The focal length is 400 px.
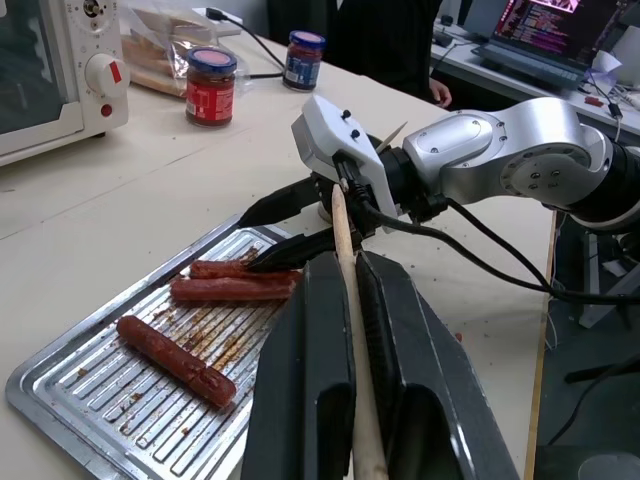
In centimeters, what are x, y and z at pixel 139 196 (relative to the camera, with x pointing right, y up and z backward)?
(-17.4, 4.4, -38.6)

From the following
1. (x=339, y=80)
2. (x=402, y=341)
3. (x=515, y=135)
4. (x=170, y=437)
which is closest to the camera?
(x=402, y=341)

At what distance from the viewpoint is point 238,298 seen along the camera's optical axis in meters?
0.299

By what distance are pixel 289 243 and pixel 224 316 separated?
0.072 meters

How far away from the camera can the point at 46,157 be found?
40.3 cm

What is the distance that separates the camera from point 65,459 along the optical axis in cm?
20.2

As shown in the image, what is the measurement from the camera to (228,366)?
259 mm

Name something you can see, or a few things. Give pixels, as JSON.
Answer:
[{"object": "wooden skewer", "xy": [343, 267]}]

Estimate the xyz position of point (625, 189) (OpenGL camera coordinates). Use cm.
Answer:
(23.1, 3.9, -29.2)

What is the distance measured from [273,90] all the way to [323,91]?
0.100 meters

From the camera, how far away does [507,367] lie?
31.7cm

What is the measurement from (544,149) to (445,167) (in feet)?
0.214

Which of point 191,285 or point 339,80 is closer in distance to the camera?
point 191,285

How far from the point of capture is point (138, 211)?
0.367 m

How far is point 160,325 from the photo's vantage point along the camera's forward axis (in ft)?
0.896

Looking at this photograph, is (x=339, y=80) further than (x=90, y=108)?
Yes

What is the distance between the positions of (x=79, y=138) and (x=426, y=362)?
0.444 metres

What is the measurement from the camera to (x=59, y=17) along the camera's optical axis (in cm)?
34.6
